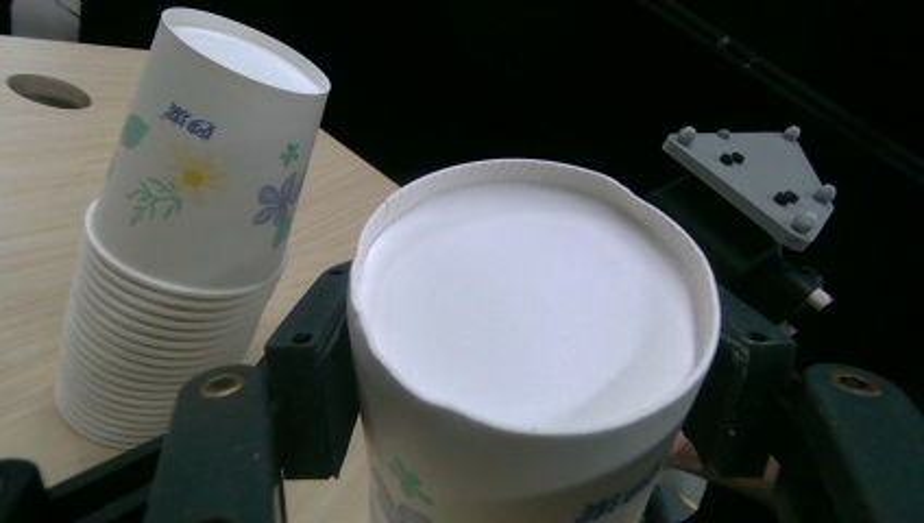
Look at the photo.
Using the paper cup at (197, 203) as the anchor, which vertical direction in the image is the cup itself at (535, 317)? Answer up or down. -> down
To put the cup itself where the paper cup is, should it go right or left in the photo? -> left
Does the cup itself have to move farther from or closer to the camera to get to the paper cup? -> farther
